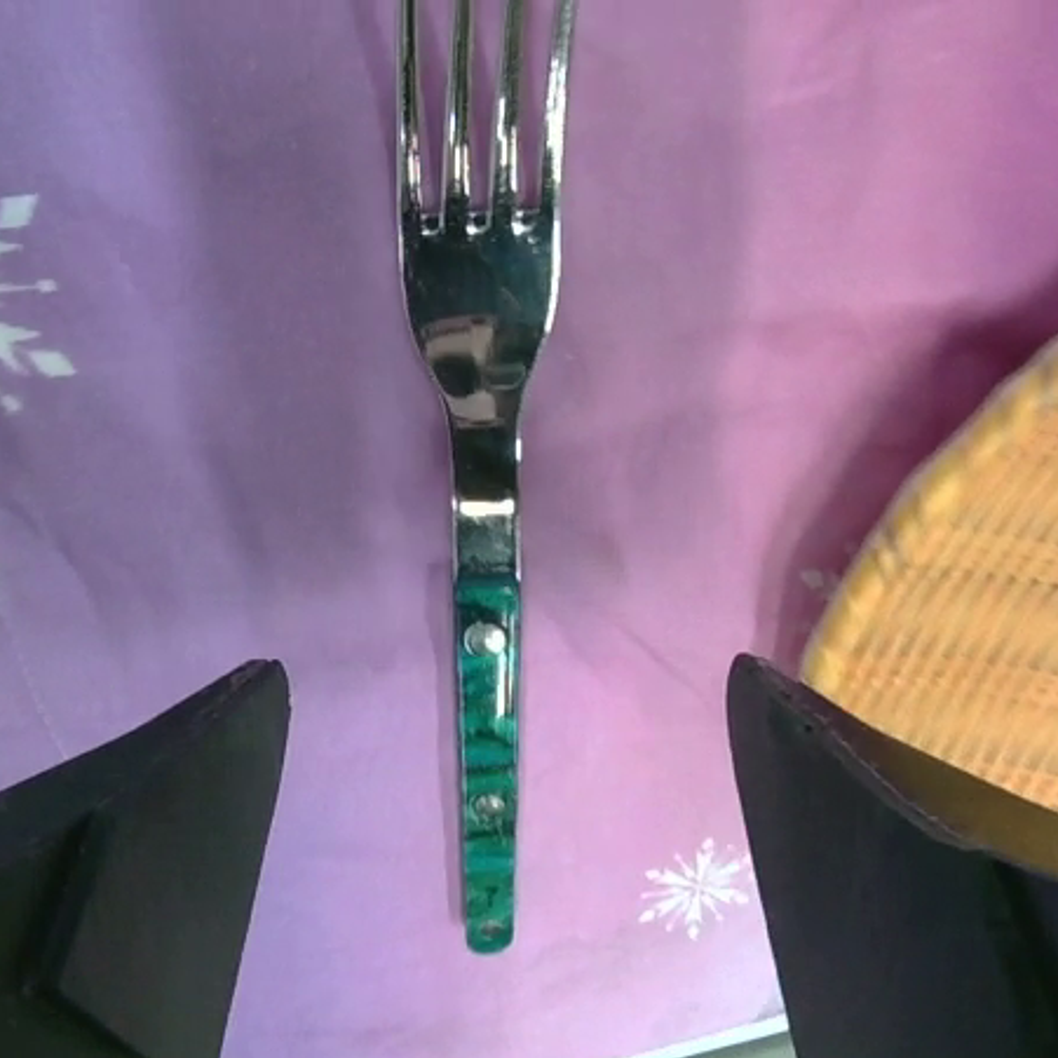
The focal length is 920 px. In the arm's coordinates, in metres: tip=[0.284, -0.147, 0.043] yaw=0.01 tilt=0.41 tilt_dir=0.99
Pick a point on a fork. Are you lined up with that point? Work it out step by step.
Fork: pixel (486, 587)
Spot straight below the gripper: (476, 611)
Gap right in the image ≈ 0.002 m
Gap up in the image ≈ 0.005 m
Image right, in the arm's axes = (cos(yaw), sin(yaw)) = (cos(0.01), sin(0.01)) = (1.000, 0.010)
Image up, in the arm's axes = (-sin(yaw), cos(yaw)) = (-0.010, 1.000)
Move = gap right × image right + gap up × image up = 0.002 × (1.000, 0.010) + 0.005 × (-0.010, 1.000) = (0.002, 0.005) m
New position = tip + move = (0.284, -0.147) + (0.002, 0.005) = (0.286, -0.142) m
Length of the move = √(0.002² + 0.005²) = 0.005 m
Lined up (within 0.02 m)? 0.005 < 0.02, so yes
